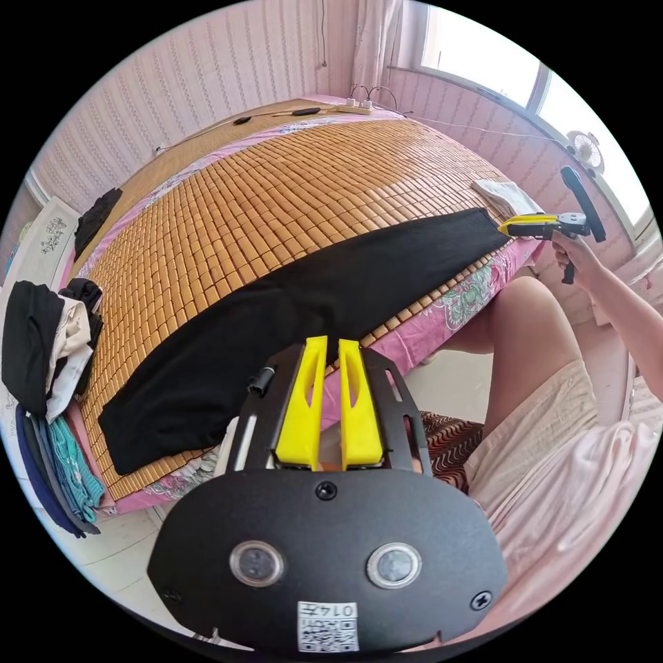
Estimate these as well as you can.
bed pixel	(442,324)
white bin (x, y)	can't see any white bin
